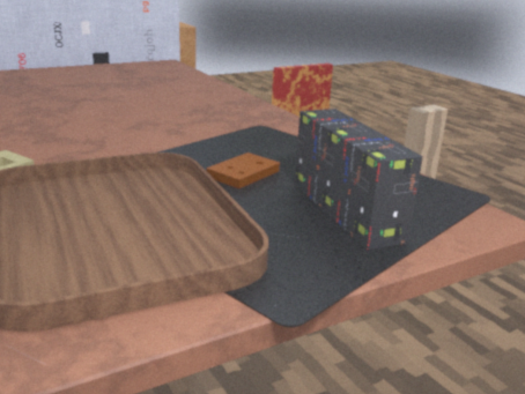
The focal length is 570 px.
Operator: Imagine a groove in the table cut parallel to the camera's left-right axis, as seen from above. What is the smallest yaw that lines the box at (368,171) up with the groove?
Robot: about 69°
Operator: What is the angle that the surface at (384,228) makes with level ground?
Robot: about 90°
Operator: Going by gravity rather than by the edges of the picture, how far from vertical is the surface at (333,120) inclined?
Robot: about 90°
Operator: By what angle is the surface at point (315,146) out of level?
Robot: about 90°
